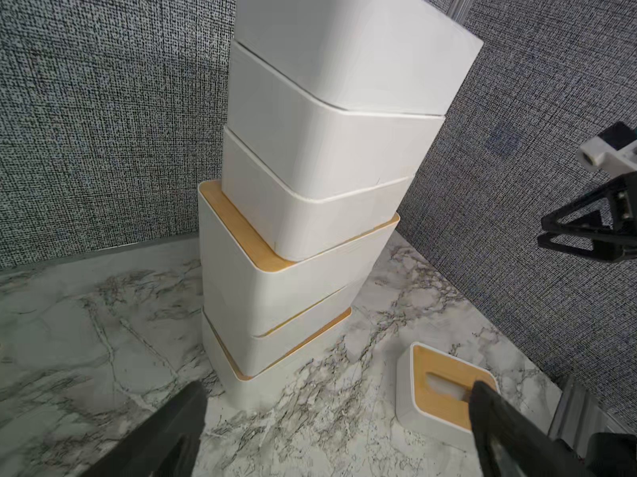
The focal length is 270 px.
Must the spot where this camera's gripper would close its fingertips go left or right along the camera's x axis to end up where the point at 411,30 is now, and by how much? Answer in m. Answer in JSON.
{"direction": "right", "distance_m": 0.051}

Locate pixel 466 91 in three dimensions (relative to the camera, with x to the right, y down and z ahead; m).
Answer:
(0.391, -0.363, 0.687)

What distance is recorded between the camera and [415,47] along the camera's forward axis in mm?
170

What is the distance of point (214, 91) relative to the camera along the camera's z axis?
1.627 feet

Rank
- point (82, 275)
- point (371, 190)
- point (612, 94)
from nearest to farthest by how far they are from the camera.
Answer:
point (371, 190) → point (82, 275) → point (612, 94)

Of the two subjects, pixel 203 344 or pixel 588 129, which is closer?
pixel 203 344

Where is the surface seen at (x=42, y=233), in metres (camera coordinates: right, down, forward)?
(-0.460, -0.007, 0.469)

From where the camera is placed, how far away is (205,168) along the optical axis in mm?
575

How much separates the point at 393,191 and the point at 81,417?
0.447m

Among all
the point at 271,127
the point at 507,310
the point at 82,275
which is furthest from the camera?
the point at 507,310

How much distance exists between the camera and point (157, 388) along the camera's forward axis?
37.6 cm

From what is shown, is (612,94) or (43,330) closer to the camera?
(43,330)

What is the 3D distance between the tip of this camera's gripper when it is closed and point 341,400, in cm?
39.5

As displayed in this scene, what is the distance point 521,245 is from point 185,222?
818mm

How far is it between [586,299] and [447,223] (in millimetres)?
354

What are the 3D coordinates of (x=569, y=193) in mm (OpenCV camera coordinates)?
(562, -94, 568)

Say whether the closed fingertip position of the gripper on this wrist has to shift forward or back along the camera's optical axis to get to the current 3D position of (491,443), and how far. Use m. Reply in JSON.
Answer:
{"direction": "back", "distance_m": 0.018}

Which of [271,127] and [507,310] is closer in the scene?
[271,127]

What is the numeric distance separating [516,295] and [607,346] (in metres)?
0.193

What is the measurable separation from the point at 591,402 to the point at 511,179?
20.22 inches

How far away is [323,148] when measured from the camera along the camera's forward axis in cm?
17.2

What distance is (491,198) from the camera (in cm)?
68.8

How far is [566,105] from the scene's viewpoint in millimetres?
547

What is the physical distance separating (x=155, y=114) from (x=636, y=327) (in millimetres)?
1013

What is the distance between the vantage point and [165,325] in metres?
0.441

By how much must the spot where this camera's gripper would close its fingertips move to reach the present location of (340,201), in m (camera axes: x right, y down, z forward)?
(0.013, -0.079, 0.119)

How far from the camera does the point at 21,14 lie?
33.2cm
